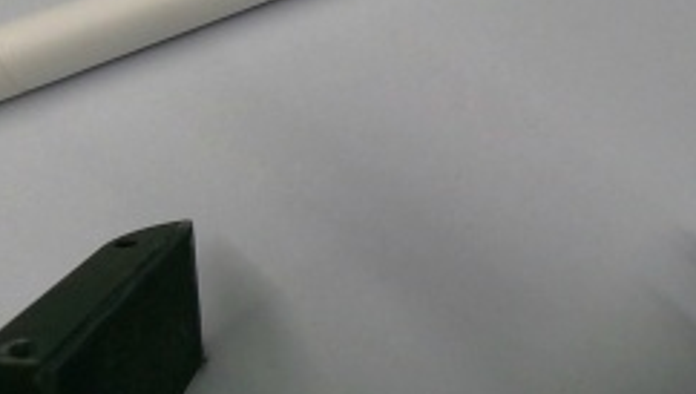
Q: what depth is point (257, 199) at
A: Close to 0.116 metres.
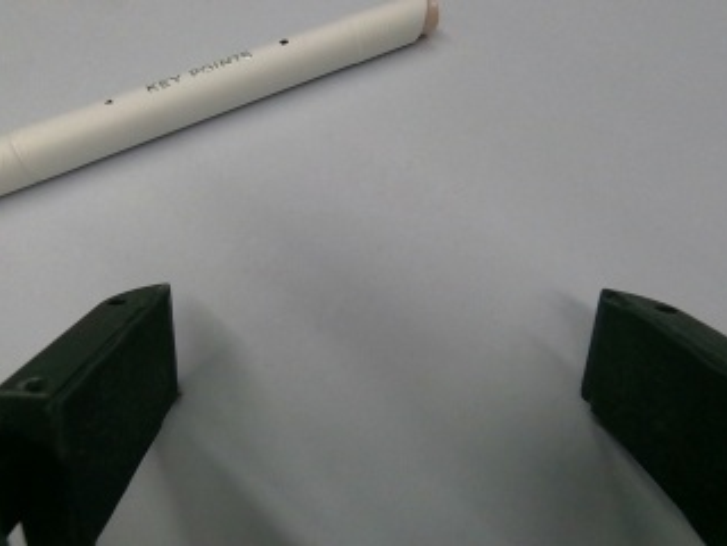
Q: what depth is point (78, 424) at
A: Close to 0.058 metres.
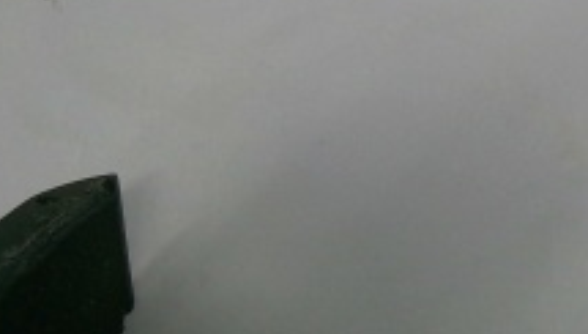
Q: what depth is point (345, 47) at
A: Close to 0.123 metres.
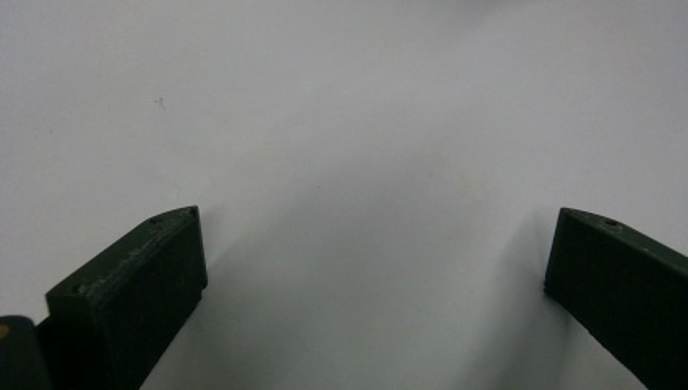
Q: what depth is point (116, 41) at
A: Close to 0.143 metres.
